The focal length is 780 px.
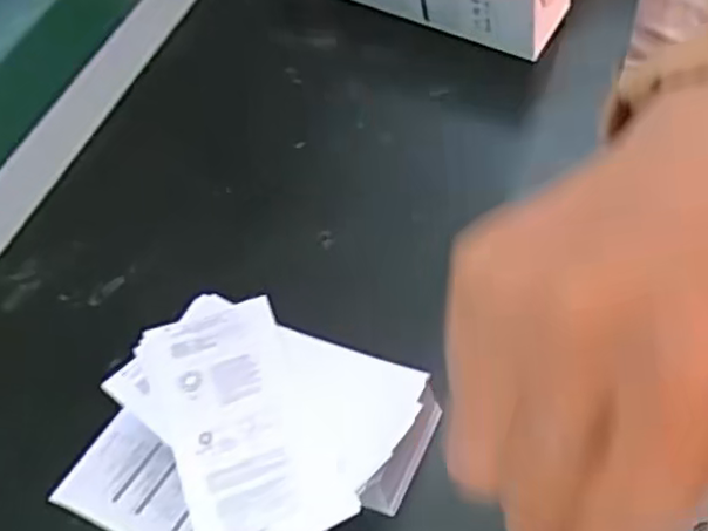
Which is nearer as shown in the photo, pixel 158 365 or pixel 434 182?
pixel 158 365

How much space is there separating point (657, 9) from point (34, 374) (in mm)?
799

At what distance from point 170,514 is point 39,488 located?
0.209 feet

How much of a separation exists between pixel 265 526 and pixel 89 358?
159mm

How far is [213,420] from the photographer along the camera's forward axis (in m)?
0.338

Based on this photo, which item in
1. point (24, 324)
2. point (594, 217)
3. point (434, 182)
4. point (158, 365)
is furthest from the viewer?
point (434, 182)

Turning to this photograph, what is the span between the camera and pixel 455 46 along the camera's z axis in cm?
54.3

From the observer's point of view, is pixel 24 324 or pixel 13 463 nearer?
pixel 13 463

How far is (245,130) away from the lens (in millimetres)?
497

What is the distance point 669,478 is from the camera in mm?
136

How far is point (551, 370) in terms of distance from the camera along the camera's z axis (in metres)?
0.149

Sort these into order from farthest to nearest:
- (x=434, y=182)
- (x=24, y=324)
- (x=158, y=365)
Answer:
(x=434, y=182) > (x=24, y=324) > (x=158, y=365)

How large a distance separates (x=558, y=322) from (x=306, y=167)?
0.347 m

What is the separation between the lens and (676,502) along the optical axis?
135 millimetres

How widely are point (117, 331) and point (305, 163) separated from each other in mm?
144

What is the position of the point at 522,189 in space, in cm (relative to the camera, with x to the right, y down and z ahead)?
(10.8, -4.8, 48.9)

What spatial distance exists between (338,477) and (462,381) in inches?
6.12

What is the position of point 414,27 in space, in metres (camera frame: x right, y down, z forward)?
(0.045, -0.162, 0.557)

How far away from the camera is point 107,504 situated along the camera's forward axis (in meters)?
0.360

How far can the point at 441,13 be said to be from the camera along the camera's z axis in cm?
53.5

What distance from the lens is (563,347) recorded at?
14.6cm

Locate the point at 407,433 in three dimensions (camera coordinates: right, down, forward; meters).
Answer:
(0.023, 0.071, 0.324)
